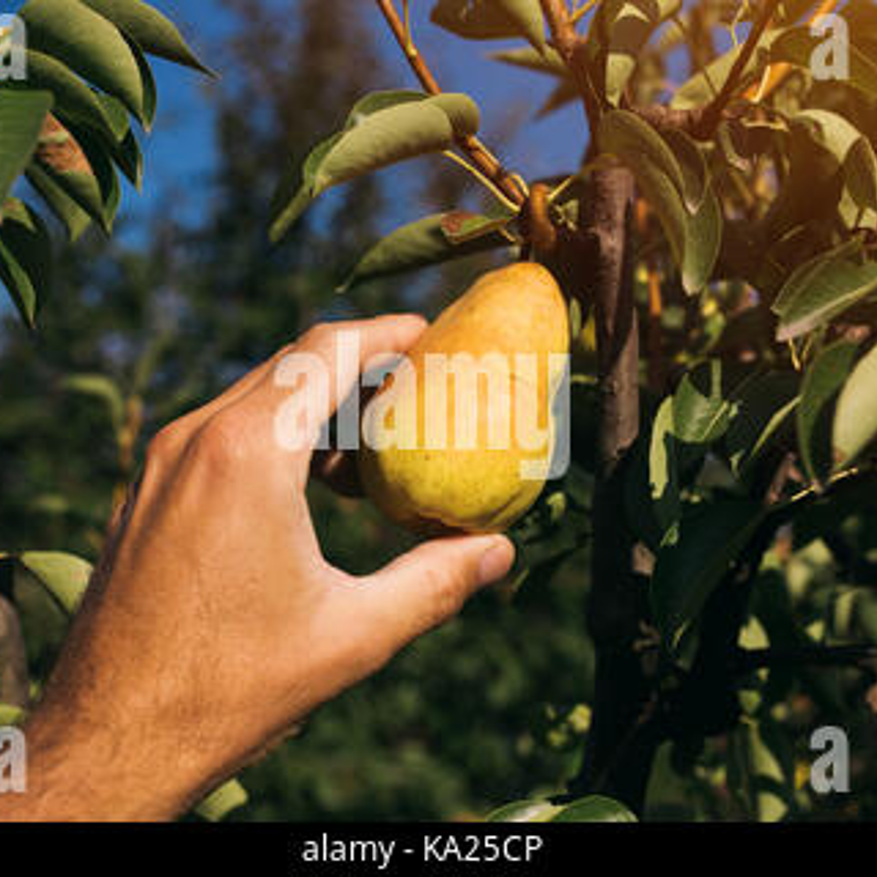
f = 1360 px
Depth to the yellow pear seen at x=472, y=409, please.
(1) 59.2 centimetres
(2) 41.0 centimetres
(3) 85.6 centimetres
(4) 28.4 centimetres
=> (2)
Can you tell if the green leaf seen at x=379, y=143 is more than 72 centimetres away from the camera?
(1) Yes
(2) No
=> (2)
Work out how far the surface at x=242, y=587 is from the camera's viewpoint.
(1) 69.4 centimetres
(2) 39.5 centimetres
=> (2)
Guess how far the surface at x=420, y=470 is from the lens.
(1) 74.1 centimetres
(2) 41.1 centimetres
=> (2)
